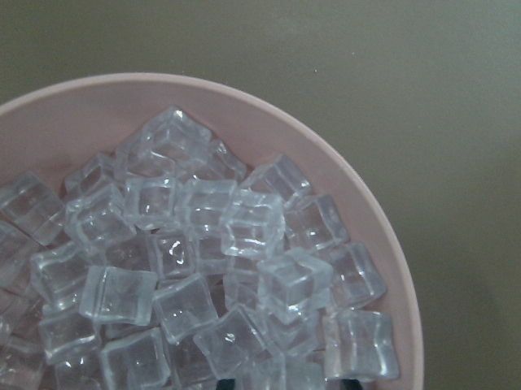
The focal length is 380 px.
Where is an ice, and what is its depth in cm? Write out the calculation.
Pixel: (116, 296)
Opposite edges: (83, 292), (150, 301)
Apparent size = sqrt((150 - 83)^2 + (301 - 292)^2) = 68 px
Real size: about 2.8 cm
Distance = focal length * real size / apparent size = 380 * 2.8 / 68 = 15.6 cm
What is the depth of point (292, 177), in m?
0.17
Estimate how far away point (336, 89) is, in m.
0.27
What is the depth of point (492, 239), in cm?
25.7
